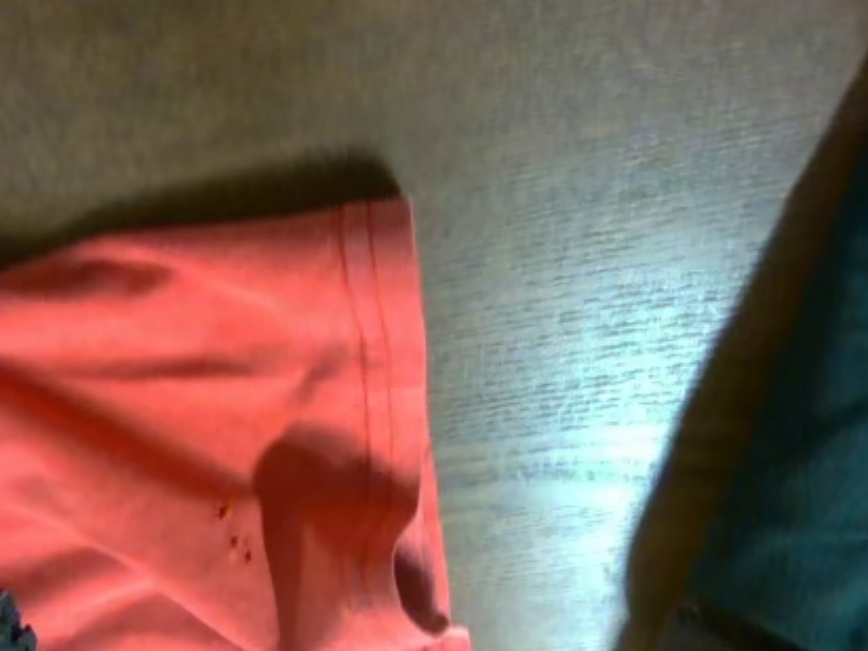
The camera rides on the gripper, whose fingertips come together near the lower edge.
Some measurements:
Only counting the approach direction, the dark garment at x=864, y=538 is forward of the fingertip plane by 6 cm.
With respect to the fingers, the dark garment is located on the right.
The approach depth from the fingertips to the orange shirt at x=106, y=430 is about 8 cm.
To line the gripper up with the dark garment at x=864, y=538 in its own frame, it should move 12 cm right and 3 cm down.
